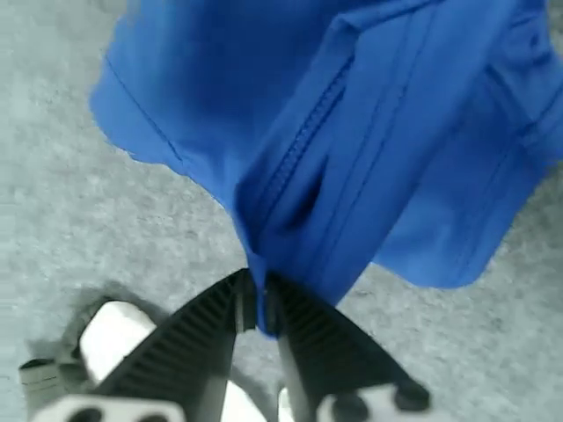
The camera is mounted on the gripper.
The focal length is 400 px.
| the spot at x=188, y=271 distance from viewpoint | 23 centimetres. |
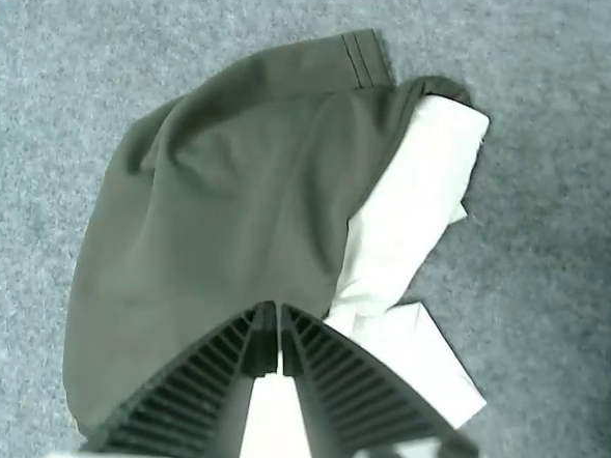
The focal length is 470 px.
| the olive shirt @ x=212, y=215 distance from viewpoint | 26 centimetres. |
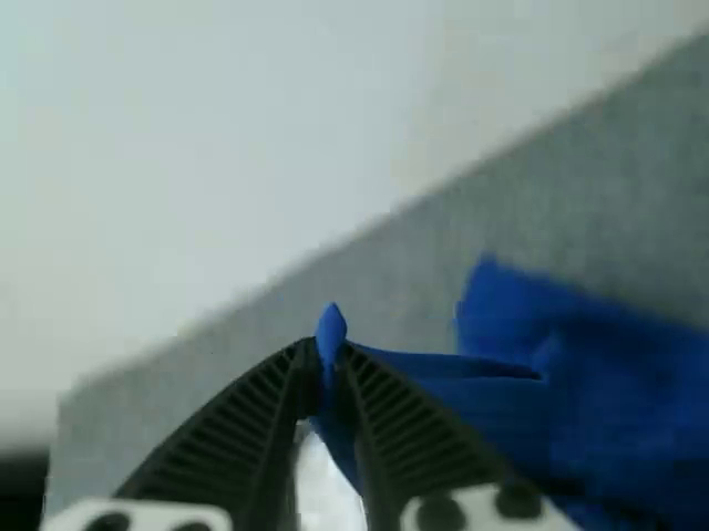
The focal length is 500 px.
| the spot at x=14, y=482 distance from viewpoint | 83 centimetres. |
